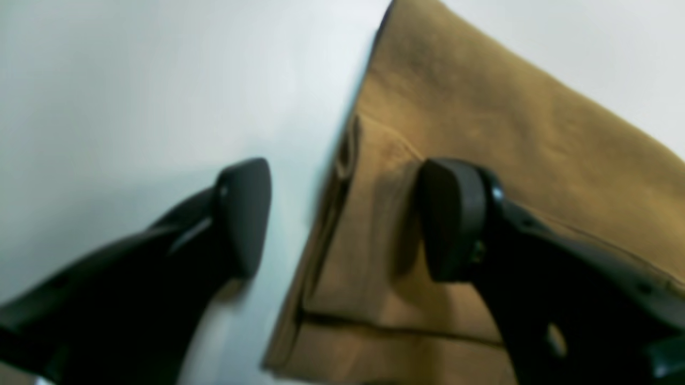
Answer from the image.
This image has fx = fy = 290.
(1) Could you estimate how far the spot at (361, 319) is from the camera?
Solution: 3.8 inches
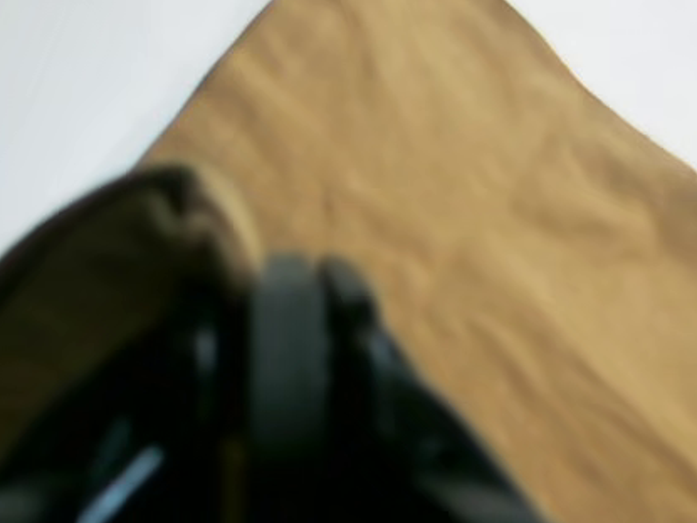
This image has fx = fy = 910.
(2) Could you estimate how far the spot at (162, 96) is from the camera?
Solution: 10.4 inches
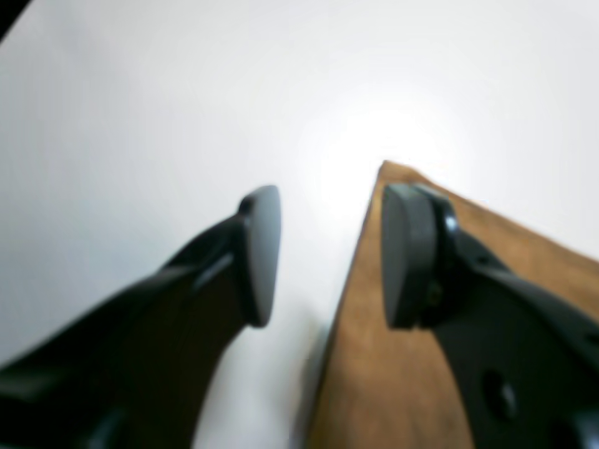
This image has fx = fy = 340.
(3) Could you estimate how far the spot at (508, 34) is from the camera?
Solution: 8.9 inches
